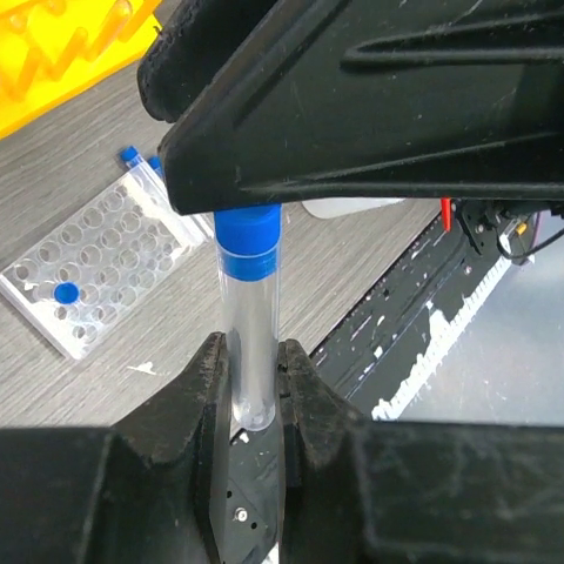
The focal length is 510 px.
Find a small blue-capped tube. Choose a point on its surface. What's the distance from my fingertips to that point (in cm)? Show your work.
Where the fingertips would meet: at (249, 346), depth ~ 14.9 cm
Small blue-capped tube: at (246, 226), depth ~ 9.7 cm
Ahead = object depth - fingertip depth = 9.7 - 14.9 = -5.2 cm
Right of the fingertips ~ 0.0 cm
Down from the fingertips ~ -2.9 cm
Total distance = sqrt(ahead**2 + right**2 + down**2) = sqrt((-5.2)**2 + 0.0**2 + (-2.9)**2) = 6.0 cm
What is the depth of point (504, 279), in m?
0.67
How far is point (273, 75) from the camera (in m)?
0.08
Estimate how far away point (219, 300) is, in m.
0.44
